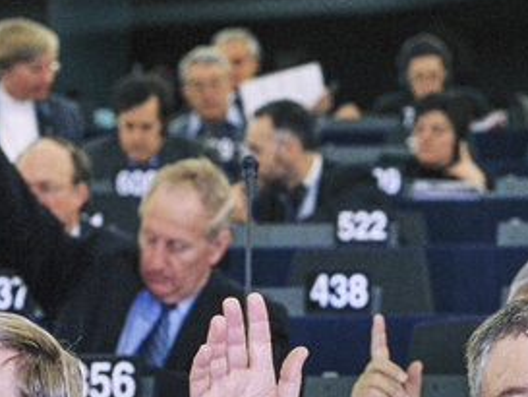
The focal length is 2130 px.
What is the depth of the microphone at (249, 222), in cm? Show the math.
Opposite edges: (250, 153), (250, 293)
True span across the line of sight ≈ 32.7 cm
Apparent span = 293 - 153 = 140 px
Depth = focal length · true span / apparent span = 2130 · 32.7 / 140 = 497.5 cm
